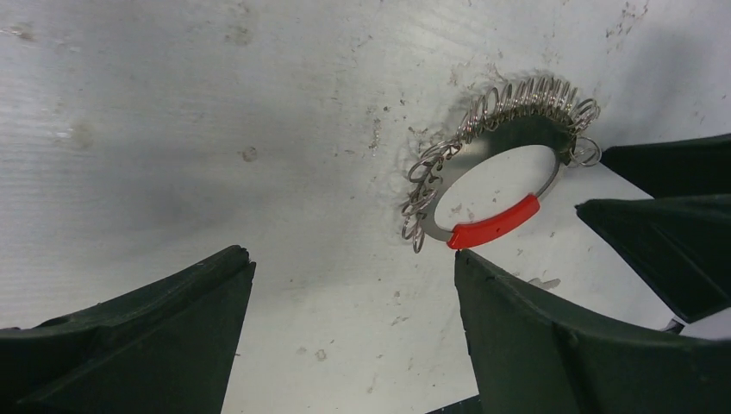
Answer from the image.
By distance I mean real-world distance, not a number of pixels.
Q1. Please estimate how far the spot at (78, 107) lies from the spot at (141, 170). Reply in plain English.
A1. A string stretched from the spot at (78, 107) to the spot at (141, 170) would measure 1.1 inches.

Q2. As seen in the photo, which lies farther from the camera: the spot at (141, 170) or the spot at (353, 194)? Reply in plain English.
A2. Comparing the spot at (353, 194) and the spot at (141, 170), the more distant object is the spot at (353, 194).

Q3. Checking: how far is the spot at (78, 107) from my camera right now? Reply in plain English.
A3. The estimated depth of the spot at (78, 107) from the camera is 4.9 inches.

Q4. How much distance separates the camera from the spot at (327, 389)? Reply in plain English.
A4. From the viewpoint of this photo, the spot at (327, 389) is 10.3 inches away.

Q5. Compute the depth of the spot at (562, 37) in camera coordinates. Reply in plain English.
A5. Along the camera's viewing axis, the spot at (562, 37) is 8.4 inches out.

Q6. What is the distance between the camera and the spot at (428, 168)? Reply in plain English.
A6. The range from the camera to the spot at (428, 168) is 8.3 inches.

